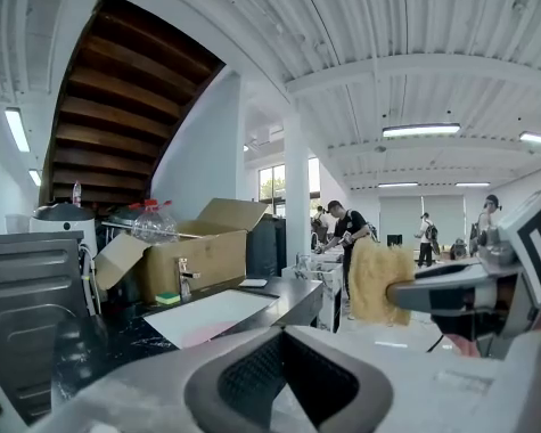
[request] Which one is farther, camera-wise: the spot at pixel (227, 190) or the spot at pixel (310, 86)?
Options: the spot at pixel (310, 86) | the spot at pixel (227, 190)
[reply] the spot at pixel (310, 86)
[request] Estimate how far the spot at pixel (367, 98) lies from the spot at pixel (401, 233) in the physical scene.
Options: 366 cm | 125 cm | 627 cm | 214 cm
[reply] 366 cm
[request] Where along the depth axis is the spot at pixel (367, 98), counting from the camera?
Options: 57 cm | 184 cm | 102 cm
[reply] 184 cm
[request] For this image, determine the depth of the spot at pixel (278, 271).
Options: 356 cm | 189 cm
[reply] 189 cm
[request] What's the length of the vector from the spot at pixel (278, 271) to the spot at pixel (132, 218)?
Options: 734 cm | 259 cm | 154 cm | 436 cm
[reply] 154 cm
